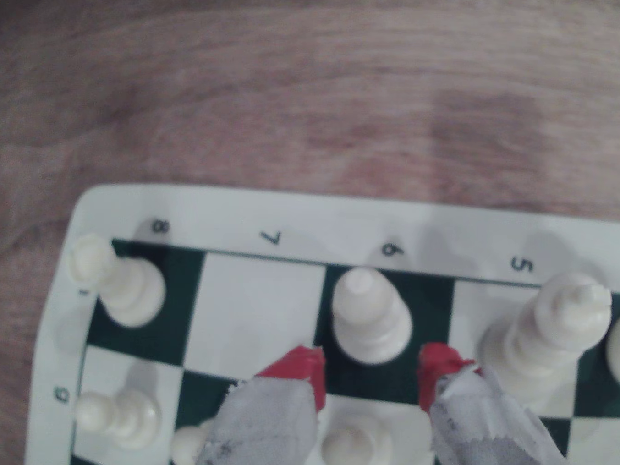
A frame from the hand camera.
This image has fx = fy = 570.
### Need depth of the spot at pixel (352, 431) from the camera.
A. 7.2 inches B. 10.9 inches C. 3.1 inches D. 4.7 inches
D

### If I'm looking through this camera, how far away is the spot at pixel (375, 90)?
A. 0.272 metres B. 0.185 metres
B

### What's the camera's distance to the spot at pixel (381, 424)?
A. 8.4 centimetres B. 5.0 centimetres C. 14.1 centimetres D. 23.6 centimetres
C

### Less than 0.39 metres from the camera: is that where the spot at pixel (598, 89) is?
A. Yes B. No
A

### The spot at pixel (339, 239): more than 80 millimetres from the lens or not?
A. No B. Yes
B

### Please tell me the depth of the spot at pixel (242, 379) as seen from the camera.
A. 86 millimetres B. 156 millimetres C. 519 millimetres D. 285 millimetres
B

